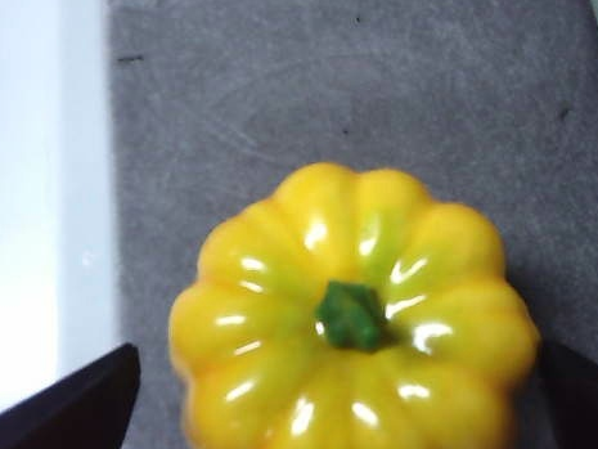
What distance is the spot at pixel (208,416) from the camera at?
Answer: 112 millimetres.
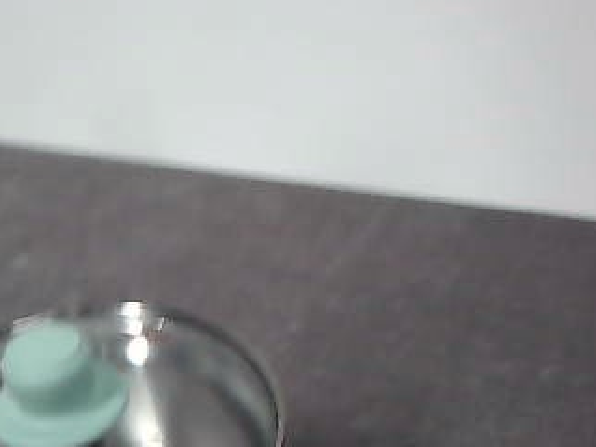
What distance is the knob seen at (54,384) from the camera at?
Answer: 272 millimetres.
